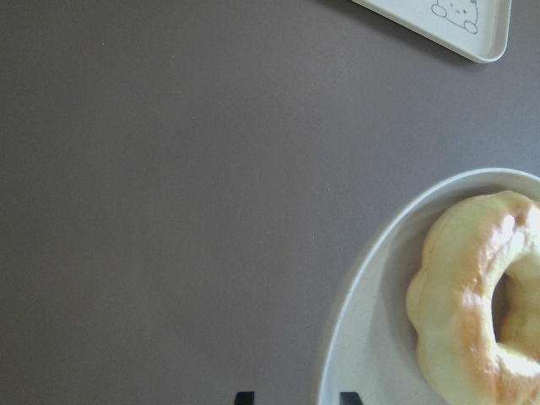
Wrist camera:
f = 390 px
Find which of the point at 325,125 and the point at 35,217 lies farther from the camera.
the point at 325,125
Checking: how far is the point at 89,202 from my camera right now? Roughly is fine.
around 27 centimetres
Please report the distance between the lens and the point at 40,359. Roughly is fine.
around 25 centimetres
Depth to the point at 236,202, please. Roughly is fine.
around 30 centimetres
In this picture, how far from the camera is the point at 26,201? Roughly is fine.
around 25 centimetres
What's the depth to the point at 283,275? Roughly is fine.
around 31 centimetres
